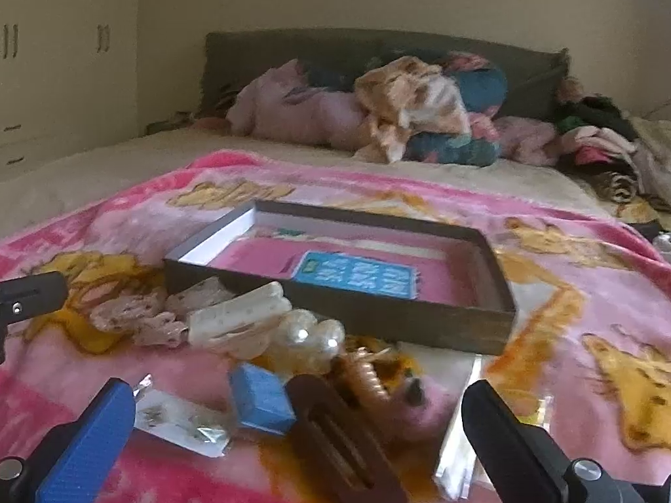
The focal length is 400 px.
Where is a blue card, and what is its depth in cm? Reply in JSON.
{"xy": [356, 276], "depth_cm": 40.5}
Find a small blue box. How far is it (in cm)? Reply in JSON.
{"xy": [264, 402], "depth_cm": 21.1}
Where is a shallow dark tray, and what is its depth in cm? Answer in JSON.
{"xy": [434, 323], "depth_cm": 29.1}
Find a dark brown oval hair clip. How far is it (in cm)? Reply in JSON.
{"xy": [349, 458], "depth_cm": 19.3}
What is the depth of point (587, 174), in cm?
133.6
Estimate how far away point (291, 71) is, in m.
1.98
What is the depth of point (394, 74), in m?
1.25
